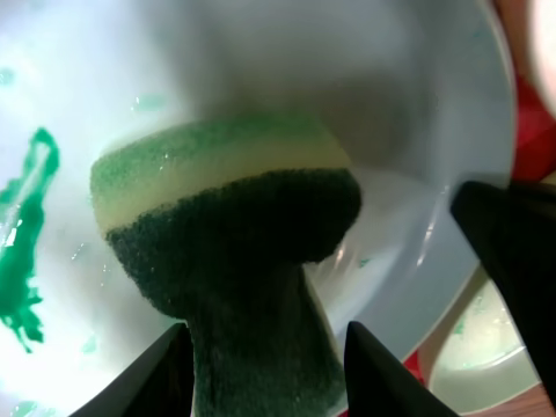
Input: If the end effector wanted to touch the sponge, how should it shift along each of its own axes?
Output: left 0.7 cm, up 4.4 cm and back 0.8 cm
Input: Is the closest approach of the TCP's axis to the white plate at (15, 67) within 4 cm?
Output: no
